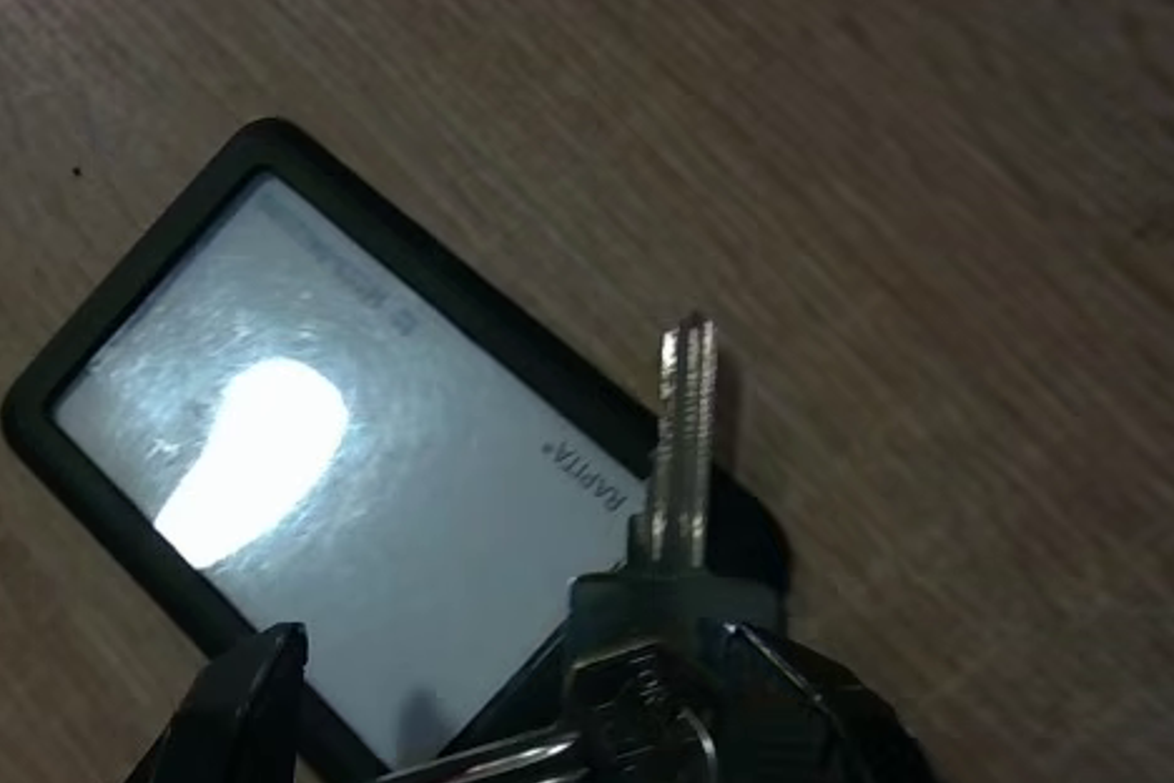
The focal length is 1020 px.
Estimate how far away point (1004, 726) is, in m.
0.123
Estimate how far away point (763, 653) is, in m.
0.097
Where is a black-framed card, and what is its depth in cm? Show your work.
Pixel: (262, 475)
Edge pixels: (198, 642), (506, 299)
Apparent size = √((506 − 198)² + (642 − 299)²) = 461 px
Physical size ≈ 6.7 cm
Depth = focal length × physical size / apparent size = 1020 × 6.7 / 461 = 14.8 cm
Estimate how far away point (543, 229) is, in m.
0.147
